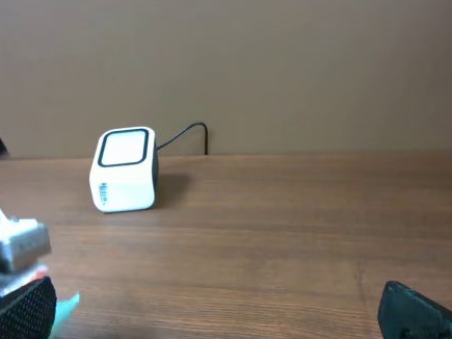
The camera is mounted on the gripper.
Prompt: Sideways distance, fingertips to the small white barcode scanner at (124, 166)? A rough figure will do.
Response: Close to 5 in left.

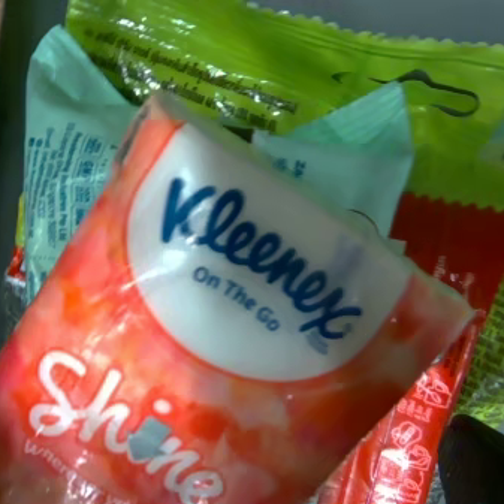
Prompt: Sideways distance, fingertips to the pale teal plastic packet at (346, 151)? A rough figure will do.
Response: Close to 1 in right.

